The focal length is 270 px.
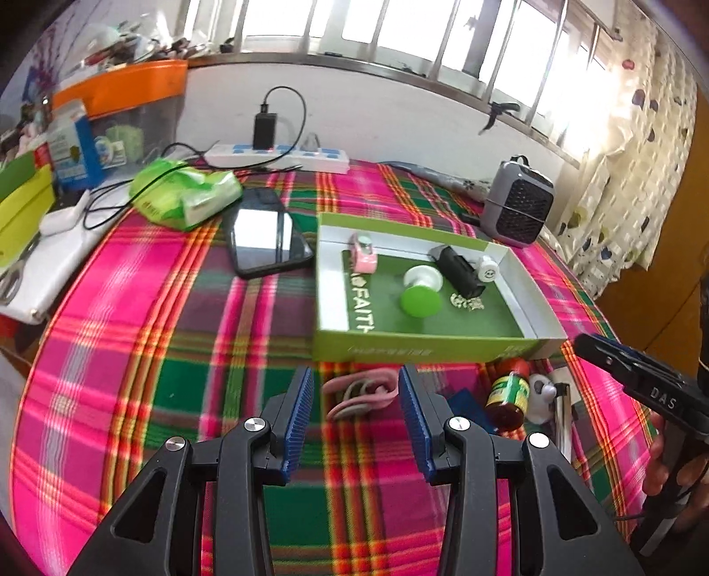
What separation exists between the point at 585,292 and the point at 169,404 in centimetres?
59.9

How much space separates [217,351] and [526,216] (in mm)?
433

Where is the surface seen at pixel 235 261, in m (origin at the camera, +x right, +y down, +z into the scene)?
(-0.103, -0.035, 0.222)

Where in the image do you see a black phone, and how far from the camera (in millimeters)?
(266, 233), 259 millimeters

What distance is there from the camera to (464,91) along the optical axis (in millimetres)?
473

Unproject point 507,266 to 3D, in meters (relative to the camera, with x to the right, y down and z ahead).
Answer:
(0.194, -0.044, 0.305)

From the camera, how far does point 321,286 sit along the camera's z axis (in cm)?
23.2

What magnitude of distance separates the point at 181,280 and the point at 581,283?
61.8 centimetres

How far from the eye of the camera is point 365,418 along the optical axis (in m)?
0.161

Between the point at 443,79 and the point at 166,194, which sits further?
the point at 443,79

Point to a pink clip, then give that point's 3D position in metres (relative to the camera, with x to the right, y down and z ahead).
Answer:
[359, 397], at (0.004, 0.056, 0.153)

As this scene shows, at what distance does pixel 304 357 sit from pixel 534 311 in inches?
9.72

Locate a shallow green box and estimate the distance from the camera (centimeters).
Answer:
(426,348), 17.9 centimeters

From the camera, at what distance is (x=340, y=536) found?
0.349ft

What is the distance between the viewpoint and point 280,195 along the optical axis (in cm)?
33.7

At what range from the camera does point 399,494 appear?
129 millimetres

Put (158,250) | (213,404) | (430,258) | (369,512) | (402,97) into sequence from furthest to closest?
1. (402,97)
2. (430,258)
3. (158,250)
4. (213,404)
5. (369,512)

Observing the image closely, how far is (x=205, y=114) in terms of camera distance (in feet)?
1.366

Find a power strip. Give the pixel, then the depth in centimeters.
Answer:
(310,160), 41.2 centimeters

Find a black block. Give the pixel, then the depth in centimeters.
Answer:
(459,270), 26.4 centimeters

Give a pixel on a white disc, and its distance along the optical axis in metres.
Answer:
(488,268), 0.279 metres

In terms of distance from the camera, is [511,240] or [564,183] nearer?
[511,240]

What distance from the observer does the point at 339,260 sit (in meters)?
0.261
